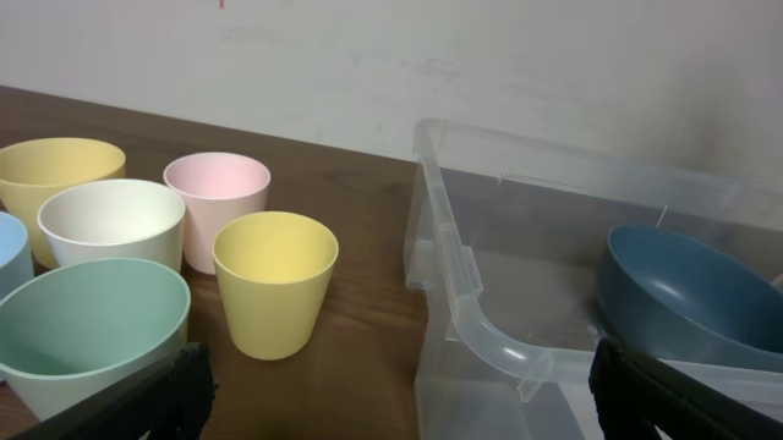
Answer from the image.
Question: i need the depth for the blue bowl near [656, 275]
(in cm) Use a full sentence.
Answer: In camera coordinates, the blue bowl near [656, 275] has a depth of 41 centimetres.

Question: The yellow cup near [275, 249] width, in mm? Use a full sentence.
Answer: A gripper closing on the yellow cup near [275, 249] needs an opening of about 71 millimetres.

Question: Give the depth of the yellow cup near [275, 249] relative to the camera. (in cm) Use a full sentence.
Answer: The yellow cup near [275, 249] has a depth from the camera of 29 centimetres.

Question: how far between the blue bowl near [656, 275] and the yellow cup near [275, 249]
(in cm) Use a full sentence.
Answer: A straight line from the blue bowl near [656, 275] to the yellow cup near [275, 249] would be 38 centimetres long.

